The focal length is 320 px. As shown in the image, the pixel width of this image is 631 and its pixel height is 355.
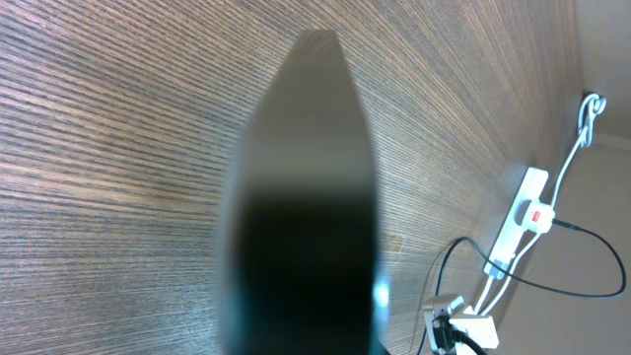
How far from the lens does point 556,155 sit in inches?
26.60

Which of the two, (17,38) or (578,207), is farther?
(578,207)

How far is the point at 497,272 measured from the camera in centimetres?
55.4

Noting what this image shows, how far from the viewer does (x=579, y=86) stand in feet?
2.054

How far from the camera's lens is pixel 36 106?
0.105 meters

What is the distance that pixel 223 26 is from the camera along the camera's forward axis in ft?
0.453

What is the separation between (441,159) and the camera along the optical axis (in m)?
0.316

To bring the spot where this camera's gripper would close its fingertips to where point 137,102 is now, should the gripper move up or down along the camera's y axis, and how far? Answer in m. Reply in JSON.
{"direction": "up", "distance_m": 0.064}

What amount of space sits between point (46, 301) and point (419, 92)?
257 mm

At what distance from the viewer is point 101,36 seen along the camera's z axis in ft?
0.364

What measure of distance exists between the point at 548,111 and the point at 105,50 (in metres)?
0.624

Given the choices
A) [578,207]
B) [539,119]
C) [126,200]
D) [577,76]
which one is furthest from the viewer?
[578,207]

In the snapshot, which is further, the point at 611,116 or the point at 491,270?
the point at 611,116

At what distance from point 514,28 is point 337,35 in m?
0.265

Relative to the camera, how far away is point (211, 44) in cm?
13.7

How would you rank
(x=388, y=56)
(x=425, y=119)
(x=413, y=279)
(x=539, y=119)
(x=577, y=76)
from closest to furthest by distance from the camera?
1. (x=388, y=56)
2. (x=425, y=119)
3. (x=413, y=279)
4. (x=539, y=119)
5. (x=577, y=76)

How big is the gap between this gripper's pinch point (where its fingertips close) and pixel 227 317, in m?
0.120

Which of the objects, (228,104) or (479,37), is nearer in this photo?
(228,104)

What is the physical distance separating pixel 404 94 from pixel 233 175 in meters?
0.148

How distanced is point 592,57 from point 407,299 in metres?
0.537

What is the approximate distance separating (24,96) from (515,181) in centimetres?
59.5

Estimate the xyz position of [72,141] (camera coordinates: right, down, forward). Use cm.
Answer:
(-8.8, -1.3, 11.5)

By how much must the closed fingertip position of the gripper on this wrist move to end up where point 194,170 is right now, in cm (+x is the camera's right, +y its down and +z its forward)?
(-5.6, -3.8, 5.4)

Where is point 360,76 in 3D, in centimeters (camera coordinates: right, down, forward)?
(2.8, -6.5, 20.4)

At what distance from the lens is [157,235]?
14.6 centimetres

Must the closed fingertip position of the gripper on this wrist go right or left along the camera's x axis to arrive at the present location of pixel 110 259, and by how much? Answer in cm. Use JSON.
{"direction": "left", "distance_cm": 8.7}

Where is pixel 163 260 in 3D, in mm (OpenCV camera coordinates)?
(-73, 39, 152)
